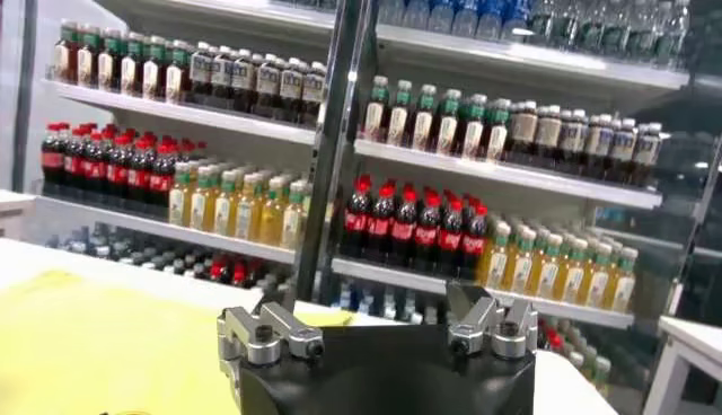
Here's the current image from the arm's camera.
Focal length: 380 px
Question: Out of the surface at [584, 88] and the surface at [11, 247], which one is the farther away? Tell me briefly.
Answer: Probably the surface at [584, 88].

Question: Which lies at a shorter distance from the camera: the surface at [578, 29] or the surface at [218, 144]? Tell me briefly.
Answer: I'd say the surface at [578, 29].

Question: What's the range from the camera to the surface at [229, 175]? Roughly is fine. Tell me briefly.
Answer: Roughly 1136 millimeters.

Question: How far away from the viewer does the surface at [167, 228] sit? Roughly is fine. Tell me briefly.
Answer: 1126 millimeters.

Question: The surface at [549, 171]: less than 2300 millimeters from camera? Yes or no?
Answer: yes

